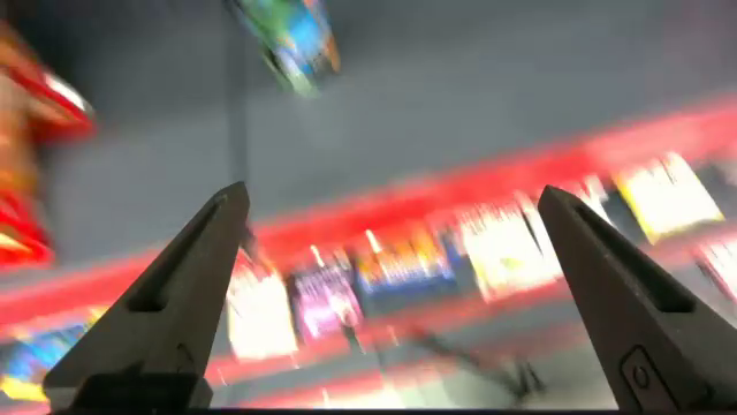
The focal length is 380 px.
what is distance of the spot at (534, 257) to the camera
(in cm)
62.9 cm, roughly.
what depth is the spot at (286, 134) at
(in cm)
Estimated at 32.6 cm.
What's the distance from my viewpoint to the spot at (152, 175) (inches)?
Approximately 13.1 in.
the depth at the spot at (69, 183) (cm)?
Maybe 34.8 cm.
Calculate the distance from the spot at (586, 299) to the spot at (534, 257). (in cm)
Around 57.3 cm.
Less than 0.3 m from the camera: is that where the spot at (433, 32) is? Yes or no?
No.
